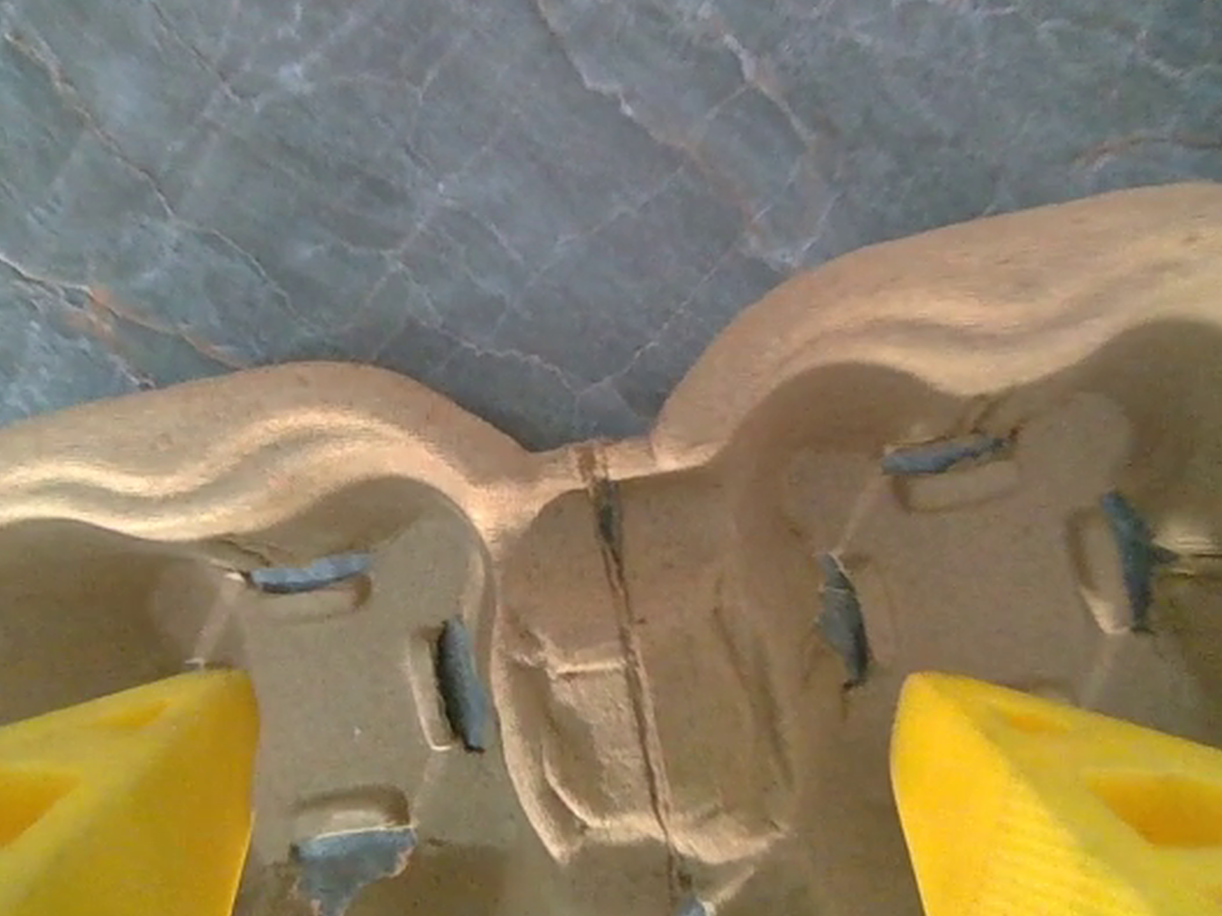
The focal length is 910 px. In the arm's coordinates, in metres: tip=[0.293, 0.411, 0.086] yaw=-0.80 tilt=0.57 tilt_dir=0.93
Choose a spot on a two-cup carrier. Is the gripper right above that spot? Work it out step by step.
Two-cup carrier: pixel (590, 522)
Where the gripper would land: (595, 673)
Error right in the picture ~ 0.000 m
Error up in the picture ~ 0.018 m
Picture right, in the arm's axes = (cos(yaw), sin(yaw)) = (cos(-0.80), sin(-0.80)) = (0.697, -0.717)
Picture up, in the arm's axes = (-sin(yaw), cos(yaw)) = (0.717, 0.697)
Move = error right * picture right + error up * picture up = 0.000 * (0.697, -0.717) + 0.018 * (0.717, 0.697) = (0.013, 0.013) m
Goal = tip + move = (0.293, 0.411) + (0.013, 0.013) = (0.306, 0.424) m
Length of the move = sqrt(0.013**2 + 0.013**2) = 0.018 m
Lined up (within 0.02 m)? 0.018 < 0.02, so yes
